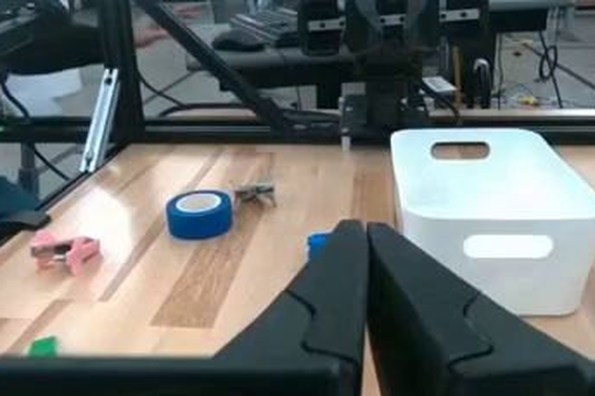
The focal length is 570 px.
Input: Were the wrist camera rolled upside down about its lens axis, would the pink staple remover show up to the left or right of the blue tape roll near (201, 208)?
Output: right
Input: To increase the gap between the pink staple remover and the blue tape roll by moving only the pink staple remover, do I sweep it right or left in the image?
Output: left
